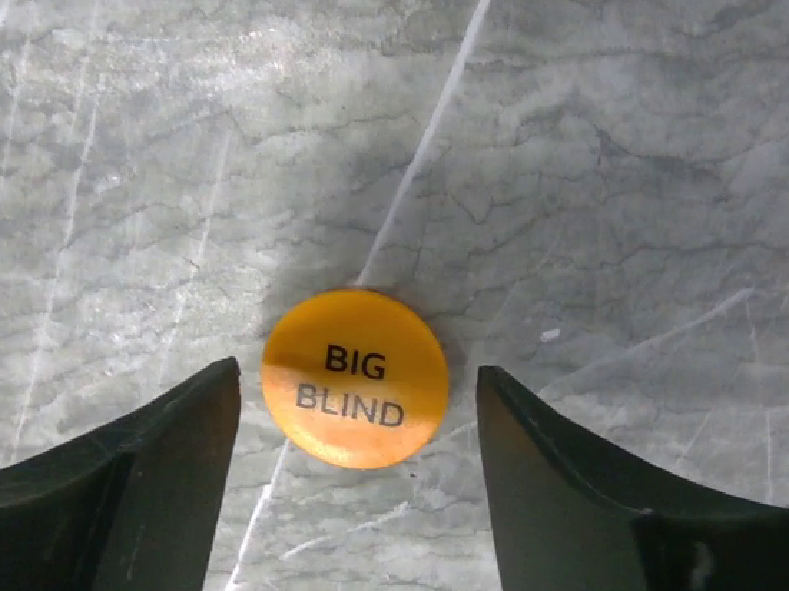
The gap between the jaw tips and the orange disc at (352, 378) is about 0.5 cm.
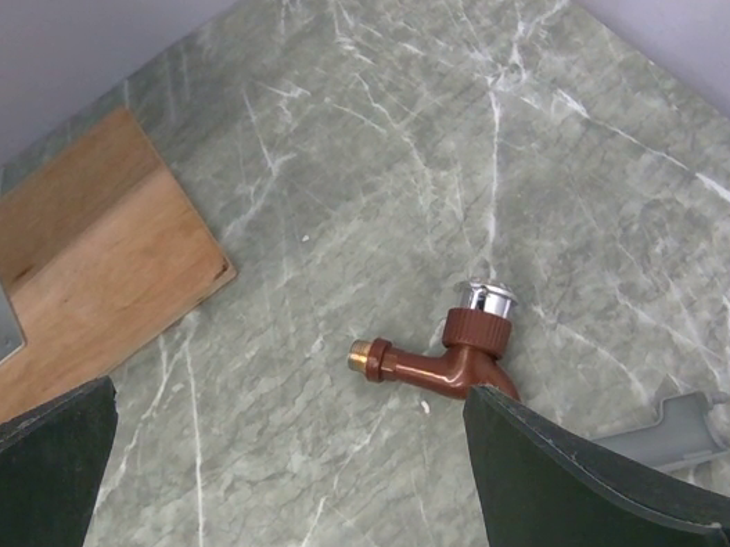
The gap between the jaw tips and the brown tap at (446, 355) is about 22.4 cm.
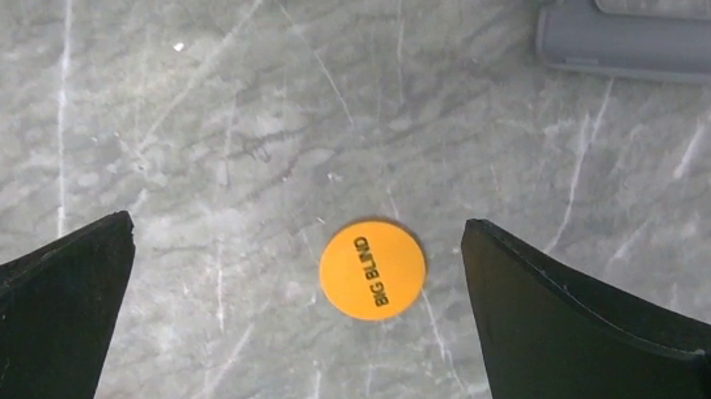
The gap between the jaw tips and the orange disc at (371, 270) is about 11.8 cm.
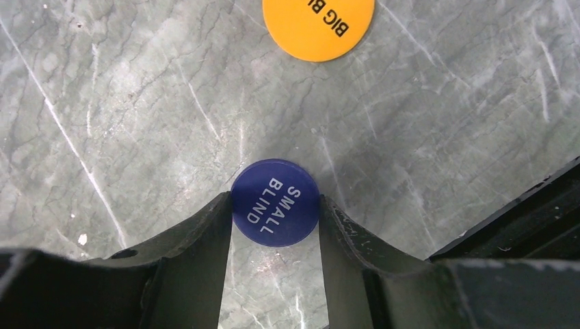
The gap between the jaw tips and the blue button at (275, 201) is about 0.6 cm.
